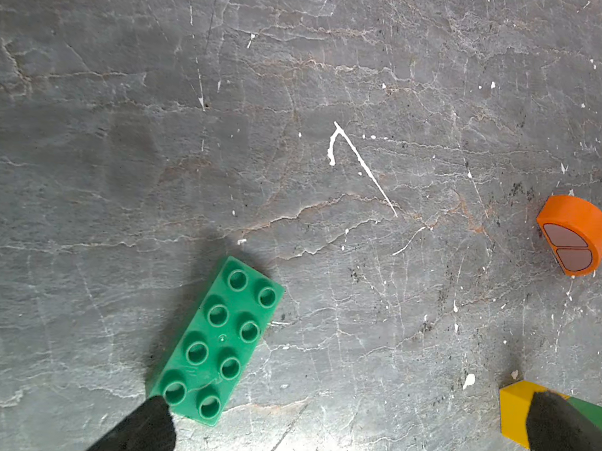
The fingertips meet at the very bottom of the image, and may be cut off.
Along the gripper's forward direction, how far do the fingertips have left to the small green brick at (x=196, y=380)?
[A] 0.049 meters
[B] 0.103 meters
A
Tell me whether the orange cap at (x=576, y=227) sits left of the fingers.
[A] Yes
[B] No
B
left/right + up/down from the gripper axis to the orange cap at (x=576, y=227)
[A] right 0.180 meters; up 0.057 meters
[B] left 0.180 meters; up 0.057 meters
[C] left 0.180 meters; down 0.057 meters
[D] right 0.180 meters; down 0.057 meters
D
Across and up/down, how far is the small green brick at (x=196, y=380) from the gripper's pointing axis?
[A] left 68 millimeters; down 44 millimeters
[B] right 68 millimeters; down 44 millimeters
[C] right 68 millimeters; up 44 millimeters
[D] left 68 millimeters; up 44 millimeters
A
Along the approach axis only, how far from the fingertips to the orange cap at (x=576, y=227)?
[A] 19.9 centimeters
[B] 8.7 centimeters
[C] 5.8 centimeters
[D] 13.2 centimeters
A
